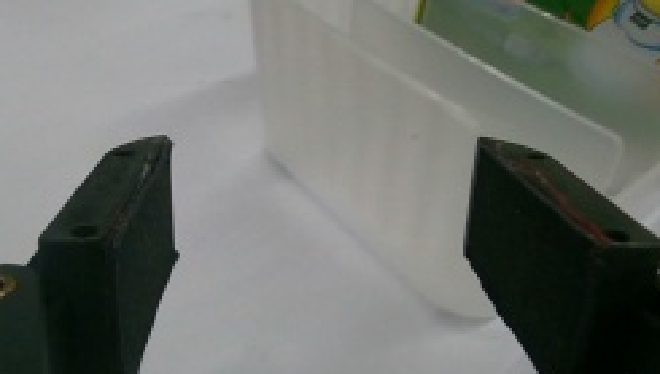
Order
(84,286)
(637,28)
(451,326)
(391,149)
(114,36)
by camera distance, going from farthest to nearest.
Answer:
1. (114,36)
2. (637,28)
3. (451,326)
4. (391,149)
5. (84,286)

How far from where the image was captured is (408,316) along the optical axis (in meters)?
0.215

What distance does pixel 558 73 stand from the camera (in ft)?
0.859

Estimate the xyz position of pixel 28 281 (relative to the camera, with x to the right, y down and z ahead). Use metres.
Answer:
(-0.035, 0.011, 0.065)

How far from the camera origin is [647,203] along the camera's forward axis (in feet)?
0.884

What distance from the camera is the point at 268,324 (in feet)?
0.677

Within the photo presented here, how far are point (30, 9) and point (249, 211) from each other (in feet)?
0.719

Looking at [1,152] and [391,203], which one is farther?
[1,152]

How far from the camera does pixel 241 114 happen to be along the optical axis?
28.7 centimetres

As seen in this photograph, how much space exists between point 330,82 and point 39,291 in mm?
144

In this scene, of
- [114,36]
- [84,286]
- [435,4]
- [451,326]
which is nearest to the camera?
[84,286]

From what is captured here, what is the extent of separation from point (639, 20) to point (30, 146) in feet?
0.877

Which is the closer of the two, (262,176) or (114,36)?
(262,176)

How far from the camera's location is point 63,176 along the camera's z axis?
24.4 cm

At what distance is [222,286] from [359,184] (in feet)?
0.205

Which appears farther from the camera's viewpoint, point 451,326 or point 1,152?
point 1,152

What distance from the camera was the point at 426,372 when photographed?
0.201 meters

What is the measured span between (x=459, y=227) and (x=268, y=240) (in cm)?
8.1

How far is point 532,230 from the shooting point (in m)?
0.087

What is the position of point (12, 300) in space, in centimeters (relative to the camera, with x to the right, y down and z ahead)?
(-3.5, 1.3, 6.2)

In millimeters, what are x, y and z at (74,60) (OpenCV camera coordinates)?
(-142, -70, 306)

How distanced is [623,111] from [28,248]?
0.243 meters

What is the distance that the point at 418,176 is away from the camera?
0.185m
